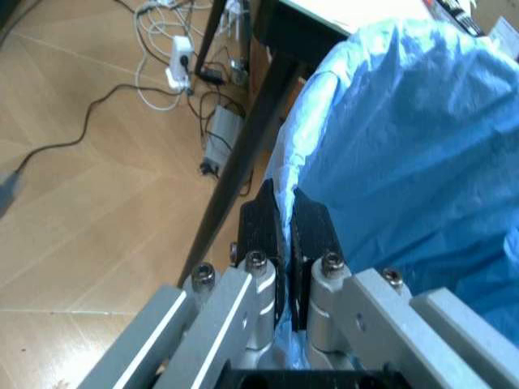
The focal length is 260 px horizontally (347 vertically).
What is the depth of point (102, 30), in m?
1.19
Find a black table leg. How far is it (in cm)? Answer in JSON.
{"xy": [284, 70], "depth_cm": 37.3}
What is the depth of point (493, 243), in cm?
19.7
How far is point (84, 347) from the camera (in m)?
0.69
